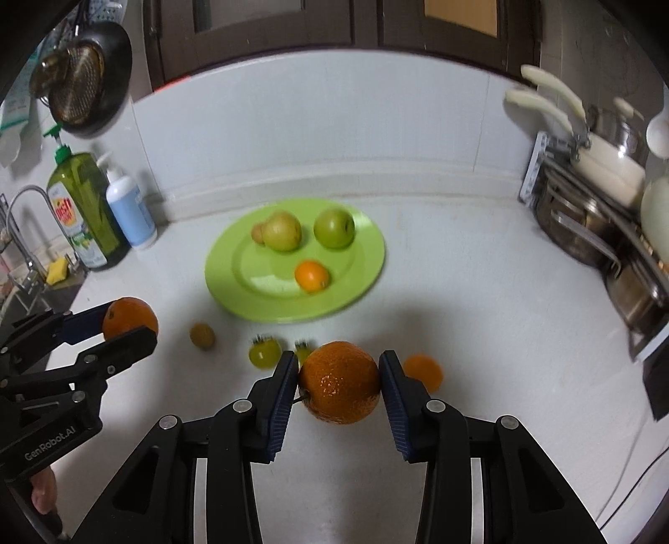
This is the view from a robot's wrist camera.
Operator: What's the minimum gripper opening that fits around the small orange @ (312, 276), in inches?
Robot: about 1.4 in
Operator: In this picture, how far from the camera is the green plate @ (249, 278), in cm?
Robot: about 29.1 cm
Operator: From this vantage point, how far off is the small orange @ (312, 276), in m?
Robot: about 0.255 m
